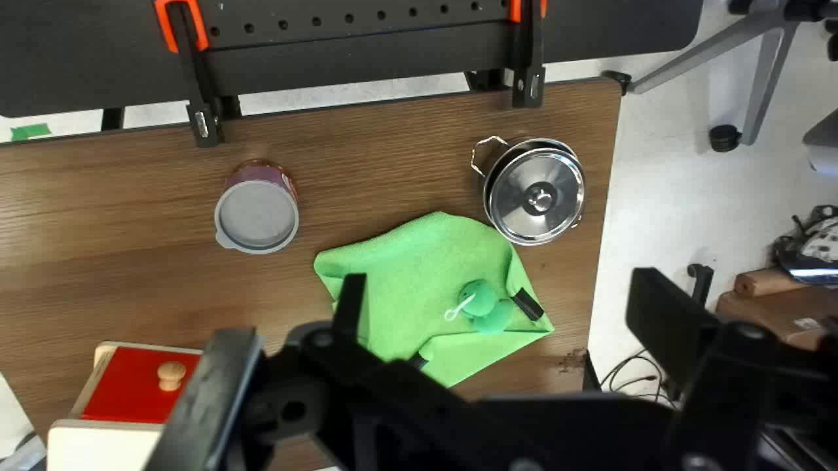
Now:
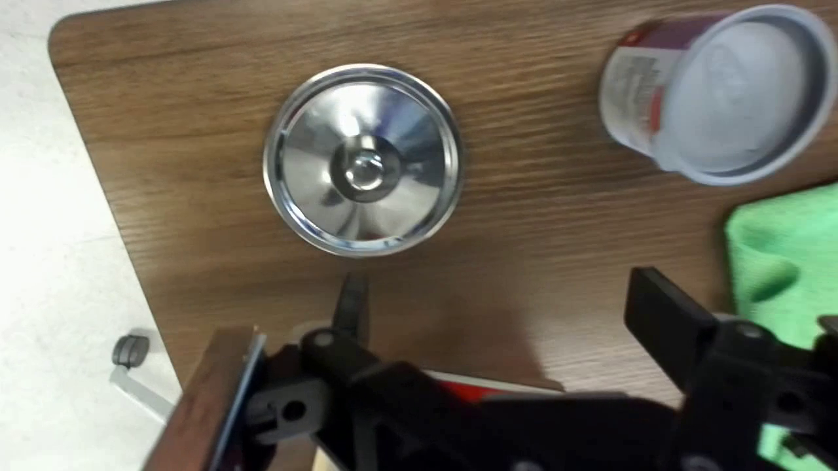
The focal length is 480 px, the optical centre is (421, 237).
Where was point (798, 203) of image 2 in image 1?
[351, 251]
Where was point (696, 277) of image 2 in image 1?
[311, 289]
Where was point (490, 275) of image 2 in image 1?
[183, 291]
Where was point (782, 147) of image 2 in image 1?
[283, 237]
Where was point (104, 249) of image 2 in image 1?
out of view
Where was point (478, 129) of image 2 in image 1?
[157, 214]
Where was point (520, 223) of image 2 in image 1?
[195, 262]
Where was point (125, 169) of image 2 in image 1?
out of view
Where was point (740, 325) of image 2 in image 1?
on the gripper
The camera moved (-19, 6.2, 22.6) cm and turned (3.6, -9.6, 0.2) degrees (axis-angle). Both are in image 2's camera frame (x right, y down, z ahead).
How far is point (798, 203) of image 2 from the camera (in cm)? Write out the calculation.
In image 1: (351, 251)
Lens distortion: small
Without the rotation = (351, 251) rotated by (-3.6, 9.6, -0.2) degrees = (432, 281)
Disparity in x = 432 - 798 = -366 px
Pixels from centre = 432 - 421 = 11 px
Depth = (focal length · move right - pixels from centre · move ahead) / disparity = (480 · (-19) - 11 · 22.6) / (-366) = (-9120 - 248.6) / (-366) = -9368.6 / (-366) = 25.6 cm
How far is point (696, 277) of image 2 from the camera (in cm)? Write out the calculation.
In image 1: (311, 289)
Lens distortion: small
Without the rotation = (311, 289) rotated by (-3.6, 9.6, -0.2) degrees = (393, 318)
Disparity in x = 393 - 696 = -303 px
Pixels from centre = 393 - 421 = -28 px
Depth = (focal length · move right - pixels from centre · move ahead) / disparity = (480 · (-19) - (-28) · 22.6) / (-303) = (-9120 - (-632.8)) / (-303) = -8487.2 / (-303) = 28.0 cm
